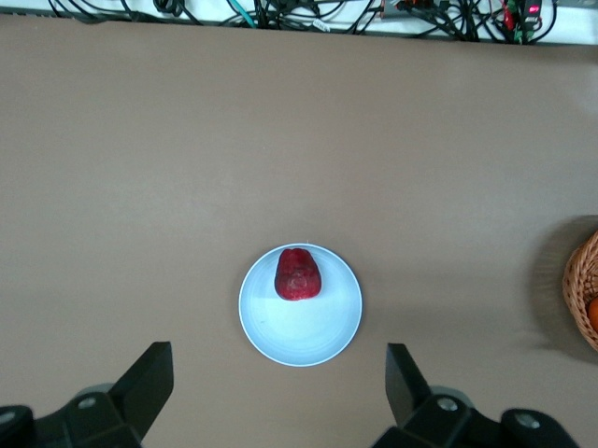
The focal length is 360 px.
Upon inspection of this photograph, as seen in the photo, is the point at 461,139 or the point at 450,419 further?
the point at 461,139

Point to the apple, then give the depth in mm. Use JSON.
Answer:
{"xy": [297, 273], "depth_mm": 514}

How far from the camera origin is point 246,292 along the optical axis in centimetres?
58.9

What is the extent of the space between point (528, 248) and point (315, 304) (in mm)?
373

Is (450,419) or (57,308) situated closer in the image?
(450,419)

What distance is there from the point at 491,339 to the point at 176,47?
28.68 inches

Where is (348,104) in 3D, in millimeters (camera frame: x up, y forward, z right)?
(210, 611, 80)

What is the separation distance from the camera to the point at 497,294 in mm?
608

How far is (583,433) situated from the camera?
0.61m

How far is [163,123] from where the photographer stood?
609mm

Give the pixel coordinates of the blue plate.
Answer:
(299,304)

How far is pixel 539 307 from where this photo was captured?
608mm

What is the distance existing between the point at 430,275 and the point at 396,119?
0.27m

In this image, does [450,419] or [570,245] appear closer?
[450,419]

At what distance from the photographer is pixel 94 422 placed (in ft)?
0.32

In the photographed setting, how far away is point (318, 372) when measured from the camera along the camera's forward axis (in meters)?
0.60

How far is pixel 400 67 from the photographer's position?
0.61 meters

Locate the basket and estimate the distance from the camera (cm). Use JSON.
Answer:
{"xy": [581, 290], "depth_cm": 56.0}

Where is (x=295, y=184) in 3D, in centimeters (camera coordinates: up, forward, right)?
(7.3, 60.9, -1.0)

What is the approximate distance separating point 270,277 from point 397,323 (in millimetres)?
226
